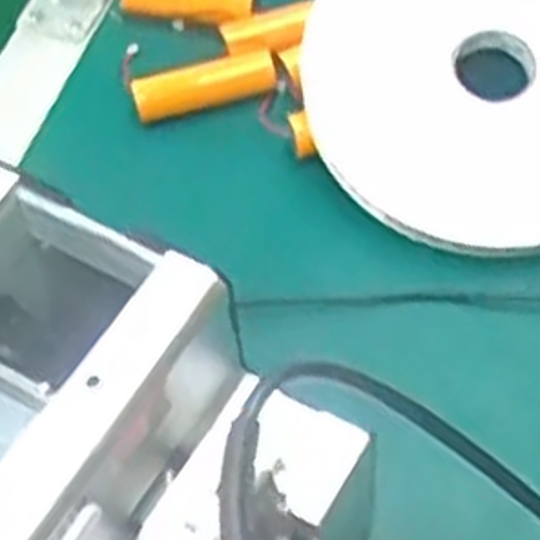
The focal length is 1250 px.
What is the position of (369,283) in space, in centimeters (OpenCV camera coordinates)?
(4.5, 0.6, 56.7)

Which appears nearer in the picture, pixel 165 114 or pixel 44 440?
pixel 44 440

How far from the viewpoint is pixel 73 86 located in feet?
2.164

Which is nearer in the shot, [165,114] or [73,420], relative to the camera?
[73,420]

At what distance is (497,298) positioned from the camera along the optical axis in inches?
22.09

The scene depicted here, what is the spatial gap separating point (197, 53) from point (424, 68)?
0.398 feet

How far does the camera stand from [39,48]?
68.0cm

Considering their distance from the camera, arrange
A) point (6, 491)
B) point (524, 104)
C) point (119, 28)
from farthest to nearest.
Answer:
1. point (119, 28)
2. point (524, 104)
3. point (6, 491)

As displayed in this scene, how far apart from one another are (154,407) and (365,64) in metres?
0.247

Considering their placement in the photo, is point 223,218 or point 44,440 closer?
point 44,440

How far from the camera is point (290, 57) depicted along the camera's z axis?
0.630 meters

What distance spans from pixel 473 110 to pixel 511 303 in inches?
3.82

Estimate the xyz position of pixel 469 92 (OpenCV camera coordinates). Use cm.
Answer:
(9.6, -8.5, 58.9)

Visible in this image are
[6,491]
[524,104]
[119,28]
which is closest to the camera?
[6,491]

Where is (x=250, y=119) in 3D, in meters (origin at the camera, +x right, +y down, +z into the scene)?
(-0.010, -0.076, 0.629)

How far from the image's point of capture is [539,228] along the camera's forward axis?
569 millimetres

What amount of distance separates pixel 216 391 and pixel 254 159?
181 mm

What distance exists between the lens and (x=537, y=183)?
1.895 feet

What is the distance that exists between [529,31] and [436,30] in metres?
0.046

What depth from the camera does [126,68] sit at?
656 mm

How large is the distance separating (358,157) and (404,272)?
0.060 metres

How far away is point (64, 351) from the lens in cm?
49.4

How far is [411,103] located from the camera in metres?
0.588
